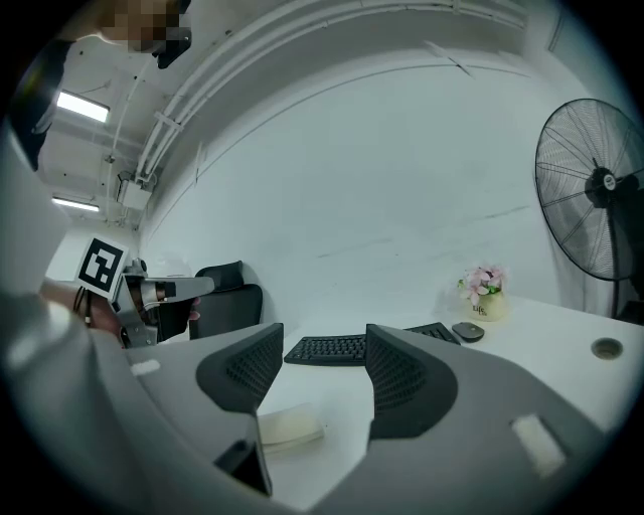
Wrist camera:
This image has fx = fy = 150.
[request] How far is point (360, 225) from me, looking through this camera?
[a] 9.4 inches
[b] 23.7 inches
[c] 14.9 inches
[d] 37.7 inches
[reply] b
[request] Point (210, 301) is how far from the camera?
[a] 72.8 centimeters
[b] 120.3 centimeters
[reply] a
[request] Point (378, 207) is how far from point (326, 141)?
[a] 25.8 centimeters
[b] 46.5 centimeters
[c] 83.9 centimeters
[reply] b
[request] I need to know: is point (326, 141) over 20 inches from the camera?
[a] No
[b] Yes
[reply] b
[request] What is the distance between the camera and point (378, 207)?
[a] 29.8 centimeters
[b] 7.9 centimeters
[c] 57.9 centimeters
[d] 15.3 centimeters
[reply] c
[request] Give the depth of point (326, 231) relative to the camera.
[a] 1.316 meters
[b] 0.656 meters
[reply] b
